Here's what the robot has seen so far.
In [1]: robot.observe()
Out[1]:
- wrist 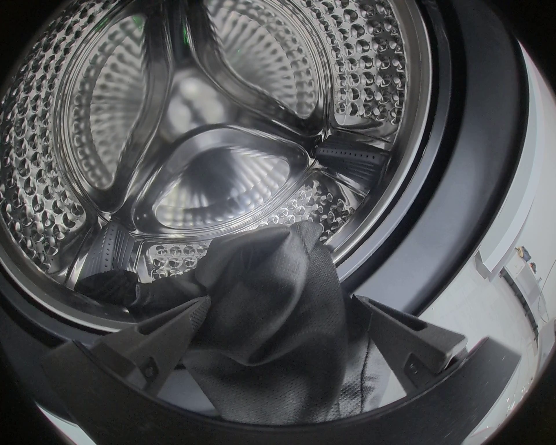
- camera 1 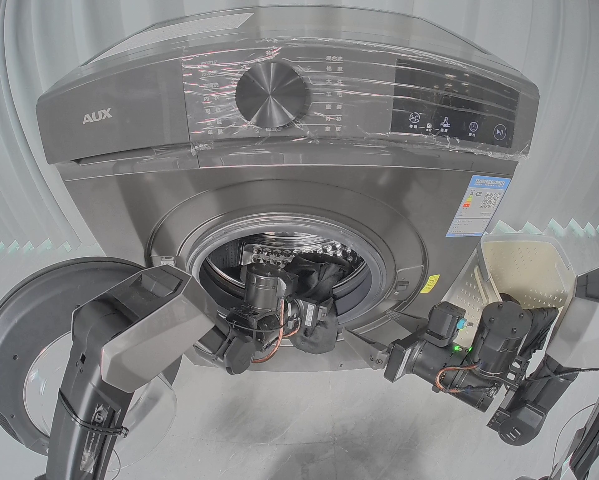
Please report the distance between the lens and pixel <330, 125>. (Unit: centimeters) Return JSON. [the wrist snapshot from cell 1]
{"result_cm": 27.1}
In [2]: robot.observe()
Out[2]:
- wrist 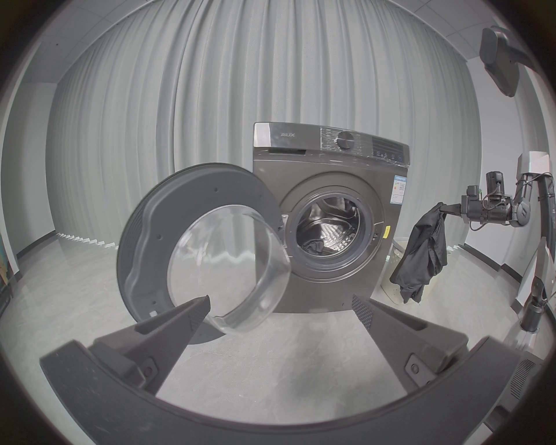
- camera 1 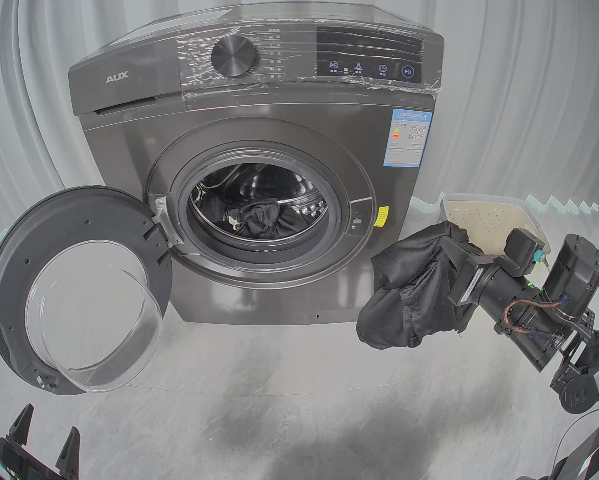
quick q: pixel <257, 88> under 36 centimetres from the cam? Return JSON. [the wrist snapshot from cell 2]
{"result": false}
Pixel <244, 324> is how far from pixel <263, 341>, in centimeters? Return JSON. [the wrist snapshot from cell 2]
{"result_cm": 34.4}
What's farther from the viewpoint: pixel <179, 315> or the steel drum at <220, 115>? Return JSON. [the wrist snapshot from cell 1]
{"result": "steel drum at <220, 115>"}
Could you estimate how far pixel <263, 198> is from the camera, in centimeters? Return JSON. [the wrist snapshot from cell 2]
{"result_cm": 39.0}
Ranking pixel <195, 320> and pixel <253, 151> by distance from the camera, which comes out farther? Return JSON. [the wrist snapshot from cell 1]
{"result": "pixel <253, 151>"}
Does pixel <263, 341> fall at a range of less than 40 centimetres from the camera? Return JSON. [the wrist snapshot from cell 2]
{"result": false}
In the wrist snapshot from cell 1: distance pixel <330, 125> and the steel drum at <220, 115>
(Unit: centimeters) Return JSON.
{"result_cm": 21.6}
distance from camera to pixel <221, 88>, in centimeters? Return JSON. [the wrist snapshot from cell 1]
{"result_cm": 16.3}
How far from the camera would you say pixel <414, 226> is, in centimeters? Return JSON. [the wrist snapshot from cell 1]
{"result_cm": 8.9}
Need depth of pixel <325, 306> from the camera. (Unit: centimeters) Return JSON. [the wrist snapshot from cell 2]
{"result_cm": 68.4}
